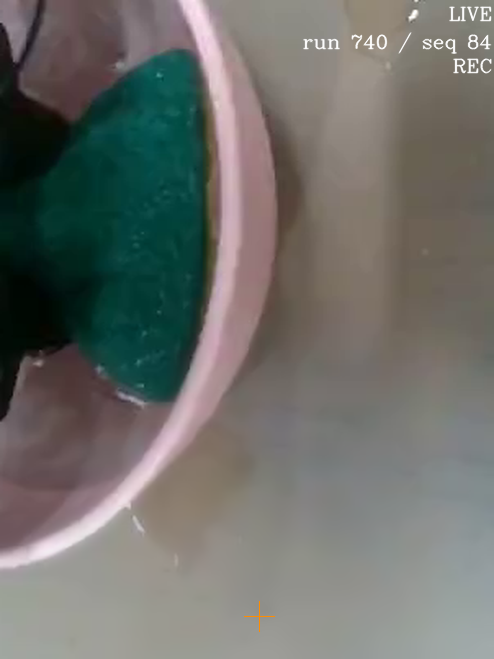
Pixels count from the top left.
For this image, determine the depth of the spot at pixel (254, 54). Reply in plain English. I'd say 14.7 centimetres.
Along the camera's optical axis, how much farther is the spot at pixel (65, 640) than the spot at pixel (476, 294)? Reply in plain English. 5.7 centimetres more distance.
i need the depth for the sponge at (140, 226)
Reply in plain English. About 12.1 centimetres from the camera.
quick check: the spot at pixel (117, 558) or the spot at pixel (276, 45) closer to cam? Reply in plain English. Looks like the spot at pixel (276, 45).
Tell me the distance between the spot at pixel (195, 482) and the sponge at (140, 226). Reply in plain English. Around 7.2 centimetres.
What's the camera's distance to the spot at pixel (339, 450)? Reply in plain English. I'd estimate 14.4 centimetres.
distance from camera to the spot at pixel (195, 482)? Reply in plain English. Looks like 16.2 centimetres.
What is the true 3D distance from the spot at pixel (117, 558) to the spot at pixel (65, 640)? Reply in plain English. About 3.2 centimetres apart.
